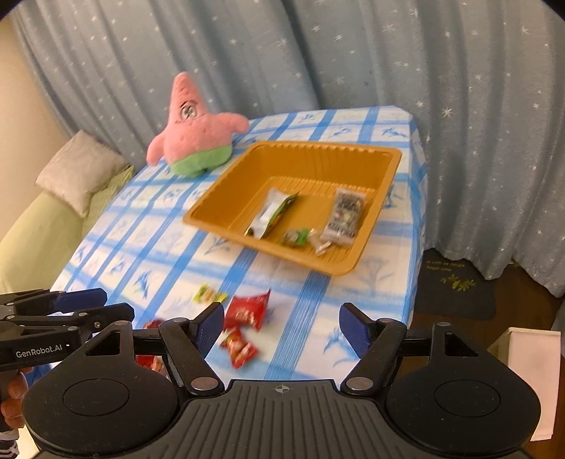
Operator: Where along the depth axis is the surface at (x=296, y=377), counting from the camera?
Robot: Close to 24.8 centimetres.
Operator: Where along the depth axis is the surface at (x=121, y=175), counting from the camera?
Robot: Close to 113.7 centimetres.
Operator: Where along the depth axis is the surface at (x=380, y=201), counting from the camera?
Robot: Close to 28.2 centimetres.
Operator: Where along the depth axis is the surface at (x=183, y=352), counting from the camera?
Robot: Close to 7.1 centimetres.
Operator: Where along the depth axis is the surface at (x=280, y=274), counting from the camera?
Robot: Close to 34.6 centimetres.
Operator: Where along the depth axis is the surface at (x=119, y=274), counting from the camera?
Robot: Close to 46.1 centimetres.
